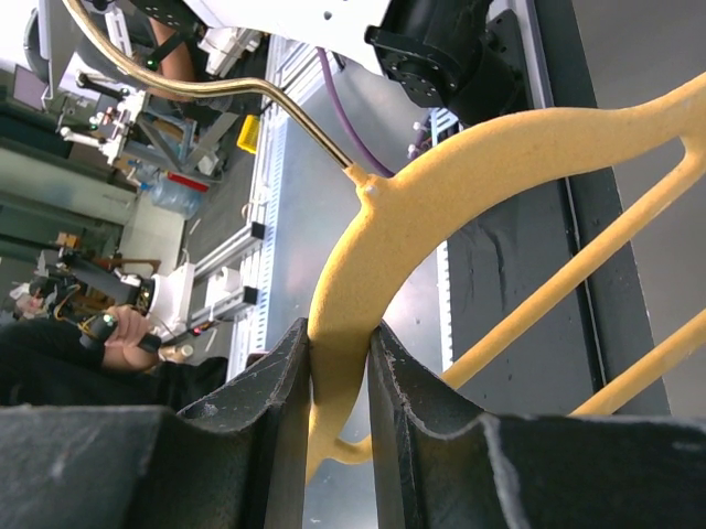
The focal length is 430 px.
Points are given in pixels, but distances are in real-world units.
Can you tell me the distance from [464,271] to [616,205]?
0.13 m

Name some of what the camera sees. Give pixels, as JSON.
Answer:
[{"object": "metal hook", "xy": [201, 87]}]

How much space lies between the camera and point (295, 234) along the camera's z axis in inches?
27.10

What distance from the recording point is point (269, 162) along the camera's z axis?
2.754ft

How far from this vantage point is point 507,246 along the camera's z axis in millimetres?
371

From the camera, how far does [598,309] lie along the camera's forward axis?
0.31 m

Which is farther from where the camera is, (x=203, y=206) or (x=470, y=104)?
(x=203, y=206)

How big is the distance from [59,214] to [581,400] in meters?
5.79

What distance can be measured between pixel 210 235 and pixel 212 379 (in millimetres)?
2804

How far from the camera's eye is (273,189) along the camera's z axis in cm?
79.4

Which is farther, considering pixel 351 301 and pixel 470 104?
pixel 470 104

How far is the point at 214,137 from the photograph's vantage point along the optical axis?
364.9cm

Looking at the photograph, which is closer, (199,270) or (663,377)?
(663,377)

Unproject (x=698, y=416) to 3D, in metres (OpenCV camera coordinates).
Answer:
(0.199, 0.085, 0.246)

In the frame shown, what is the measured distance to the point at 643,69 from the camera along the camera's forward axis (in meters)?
0.32

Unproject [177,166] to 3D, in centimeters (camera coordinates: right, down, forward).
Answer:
(-156.0, -89.8, 381.5)

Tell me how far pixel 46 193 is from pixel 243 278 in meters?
5.17

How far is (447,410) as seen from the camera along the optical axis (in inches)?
2.88
